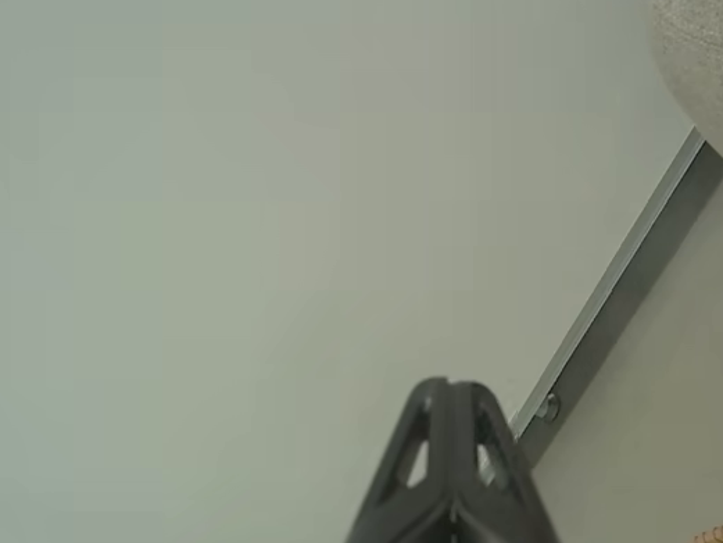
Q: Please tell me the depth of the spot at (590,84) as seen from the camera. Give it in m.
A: Approx. 0.626 metres
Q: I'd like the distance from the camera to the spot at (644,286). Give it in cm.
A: Approx. 76.4 centimetres
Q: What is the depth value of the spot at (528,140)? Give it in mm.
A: Approx. 643 millimetres
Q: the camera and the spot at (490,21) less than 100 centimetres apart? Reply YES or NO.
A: YES
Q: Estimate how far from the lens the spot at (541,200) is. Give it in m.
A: Approx. 0.669 metres
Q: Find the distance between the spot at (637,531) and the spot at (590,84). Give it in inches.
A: Approx. 17.3 inches
